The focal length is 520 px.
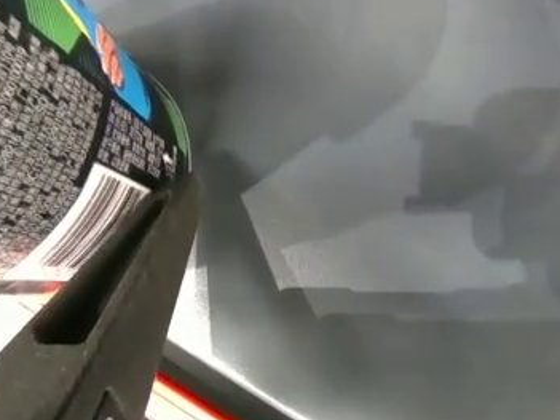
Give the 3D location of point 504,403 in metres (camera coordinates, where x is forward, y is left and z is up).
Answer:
(0.125, -0.056, -0.049)

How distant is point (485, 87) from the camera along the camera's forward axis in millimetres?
139

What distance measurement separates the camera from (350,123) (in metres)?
0.142

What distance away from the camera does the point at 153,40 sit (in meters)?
0.154

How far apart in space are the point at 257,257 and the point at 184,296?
0.021 meters

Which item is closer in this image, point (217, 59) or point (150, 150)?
point (150, 150)

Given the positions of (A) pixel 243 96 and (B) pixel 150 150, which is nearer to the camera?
(B) pixel 150 150

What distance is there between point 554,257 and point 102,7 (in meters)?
0.143

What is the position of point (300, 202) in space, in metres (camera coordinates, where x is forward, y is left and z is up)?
(0.139, -0.006, 0.002)

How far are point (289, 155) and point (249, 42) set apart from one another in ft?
0.115

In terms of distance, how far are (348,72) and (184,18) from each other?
49 millimetres

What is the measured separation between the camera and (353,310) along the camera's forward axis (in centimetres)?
13.3

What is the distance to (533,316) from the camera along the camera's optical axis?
0.418ft

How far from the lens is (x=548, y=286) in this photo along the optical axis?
128mm

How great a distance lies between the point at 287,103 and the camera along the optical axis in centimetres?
14.5

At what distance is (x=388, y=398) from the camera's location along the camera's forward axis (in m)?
0.128

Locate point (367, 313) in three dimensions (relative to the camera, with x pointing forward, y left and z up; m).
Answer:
(0.132, -0.022, -0.027)

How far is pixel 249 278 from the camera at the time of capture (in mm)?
137

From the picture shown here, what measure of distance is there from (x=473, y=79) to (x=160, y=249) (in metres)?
0.094
